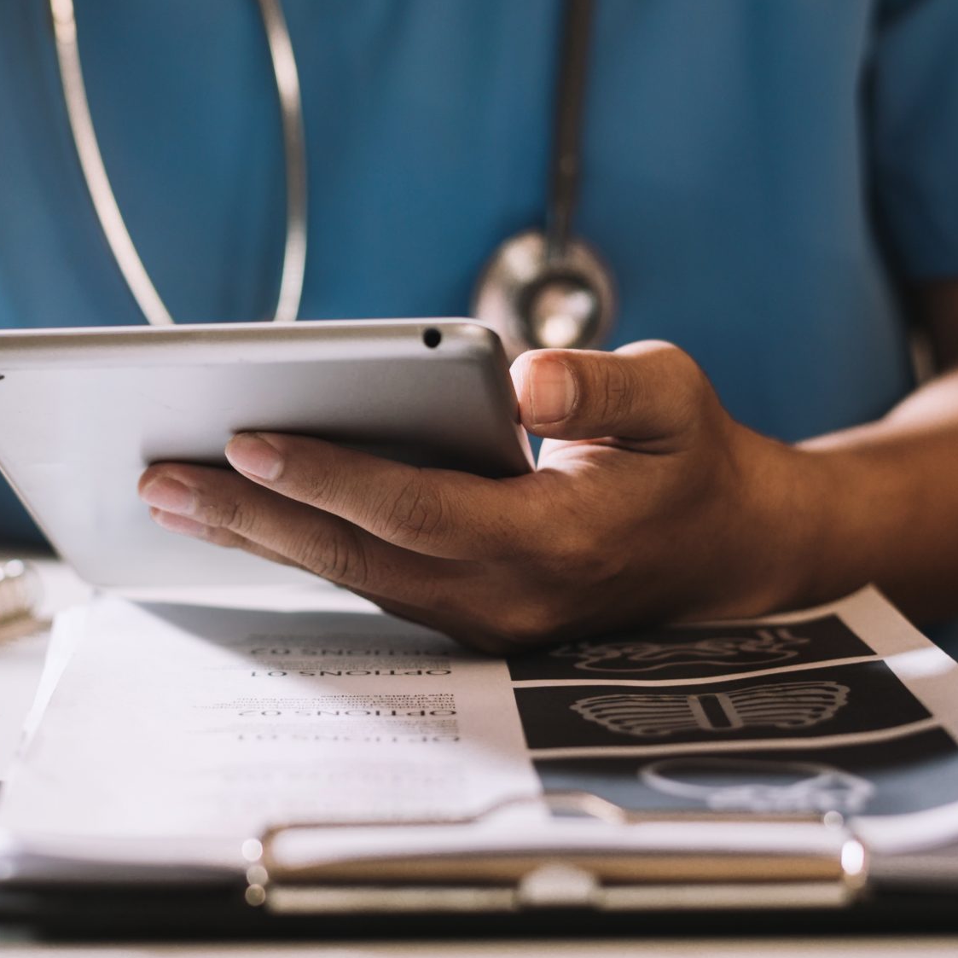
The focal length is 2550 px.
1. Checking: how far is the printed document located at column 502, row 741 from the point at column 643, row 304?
About 421 mm.
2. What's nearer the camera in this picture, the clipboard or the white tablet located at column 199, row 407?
The clipboard.
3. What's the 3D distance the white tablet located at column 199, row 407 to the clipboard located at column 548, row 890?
About 150 mm.
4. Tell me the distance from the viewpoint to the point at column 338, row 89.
About 938 mm.
